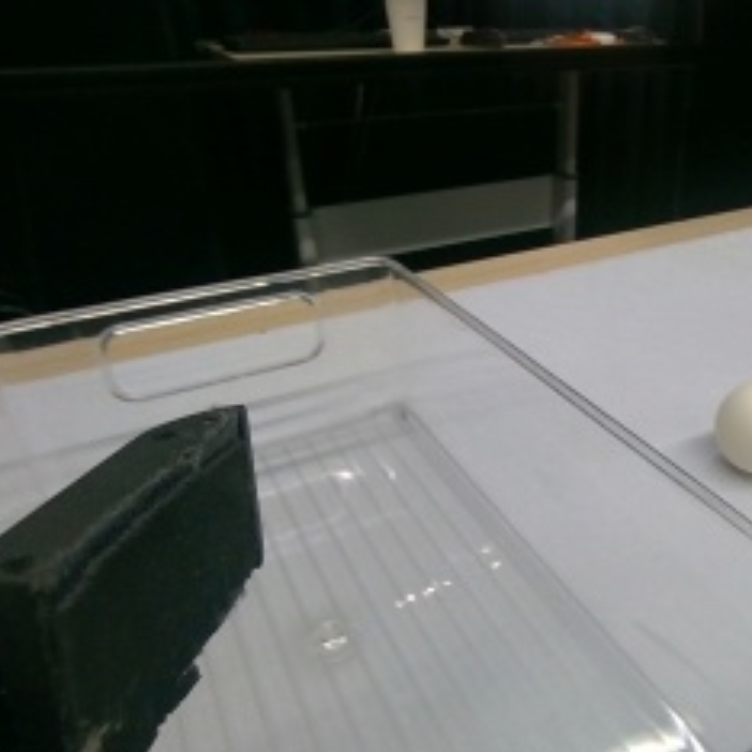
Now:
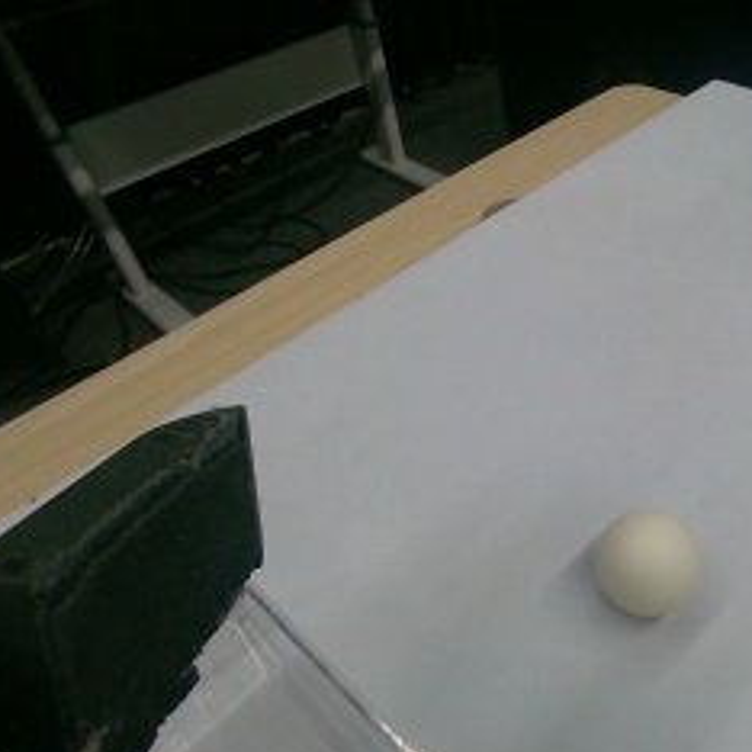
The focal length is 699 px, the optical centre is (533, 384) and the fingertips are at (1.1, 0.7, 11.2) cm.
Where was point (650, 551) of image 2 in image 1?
out of view
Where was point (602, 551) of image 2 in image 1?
[725, 410]
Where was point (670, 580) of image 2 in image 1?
out of view
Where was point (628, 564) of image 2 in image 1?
[745, 419]
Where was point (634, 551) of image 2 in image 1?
out of view
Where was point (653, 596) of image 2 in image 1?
out of view
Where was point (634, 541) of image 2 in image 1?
out of view
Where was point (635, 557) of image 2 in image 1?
out of view
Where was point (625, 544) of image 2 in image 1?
[744, 401]
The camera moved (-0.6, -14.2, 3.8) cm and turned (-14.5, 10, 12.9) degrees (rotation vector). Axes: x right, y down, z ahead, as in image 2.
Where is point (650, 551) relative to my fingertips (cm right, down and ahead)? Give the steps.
Same point in image 1: out of view, so can't triangulate
Estimated depth ≈ 25.1 cm
Right of the camera = (x − centre x) × depth ÷ focal length = (650 − 533) × 25.1 ÷ 699 = 4.2 cm
Down from the camera = (y − centre y) × depth ÷ focal length = (551 − 384) × 25.1 ÷ 699 = 6.0 cm
Offset = (right, down, depth) − fingertips = (4.2, 6.0, 25.1) − (1.1, 0.7, 11.2) = (3.1, 5.3, 13.9) cm
If I closed now, would that point be between the fingertips? no
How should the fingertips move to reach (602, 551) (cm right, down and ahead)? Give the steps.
Same point in image 1: (725, 410)
Lens distortion: small
With the camera's turn undone = (725, 410) rotated by (14.5, -10, -12.9) degrees = (584, 203)
Parallax in y = 203 − 551 = -348 px
Pixels from centre = 203 − 384 = -181 px
Depth = (focal length × move down − pixels from centre × move ahead) ÷ parallax = (699 × (-14.2) − (-181) × 3.8) ÷ (-348) = (-9925.8 − (-687.8)) ÷ (-348) = -9238 ÷ (-348) = 26.5 cm
Right of the camera = (x − centre x) × depth ÷ focal length = (602 − 533) × 26.5 ÷ 699 = 2.6 cm
Down from the camera = (y − centre y) × depth ÷ focal length = (551 − 384) × 26.5 ÷ 699 = 6.3 cm
Offset = (right, down, depth) − fingertips = (2.6, 6.3, 26.5) − (1.1, 0.7, 11.2) = (1.5, 5.6, 15.3) cm
If I closed now, would that point be between the fingertips? no
